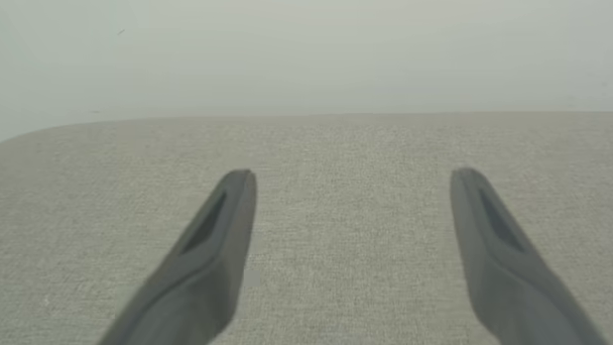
- d(the surface at <343, 36>, the surface at <103, 25>): 30.6 cm.
- depth to the surface at <103, 25>: 65.1 cm.
- 3D dist the surface at <362, 337> to the surface at <440, 5>: 45.3 cm.
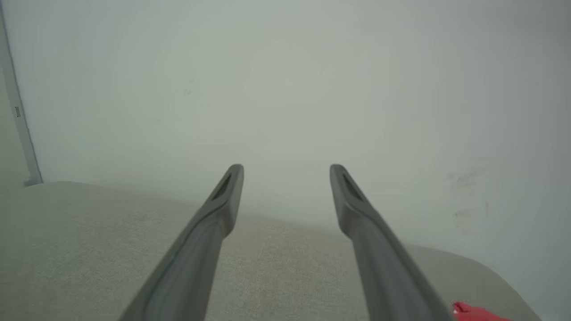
- d(the surface at <406, 265>, the surface at <242, 264>): 31.9 cm.
- depth to the surface at <125, 231>: 38.3 cm.
- 3D dist the surface at <39, 152> to the surface at <129, 250>: 86.7 cm.
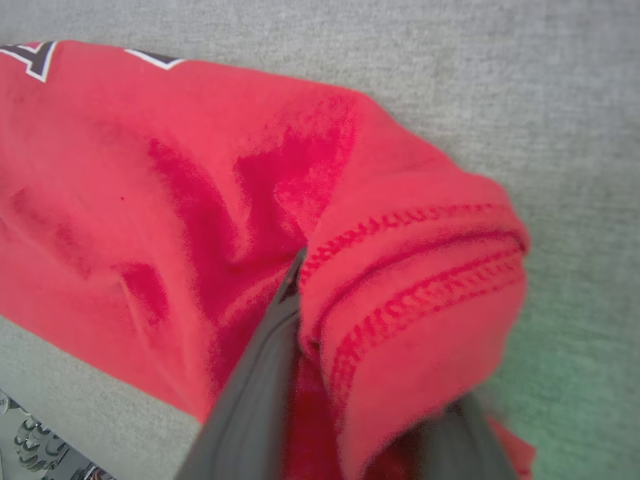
- d(the surface at <241, 157>, the surface at <33, 69>): 14.0 cm.
- depth to the surface at <241, 157>: 10.9 cm.
- 3D dist the surface at <557, 152> to the surface at <609, 280>: 3.5 cm.
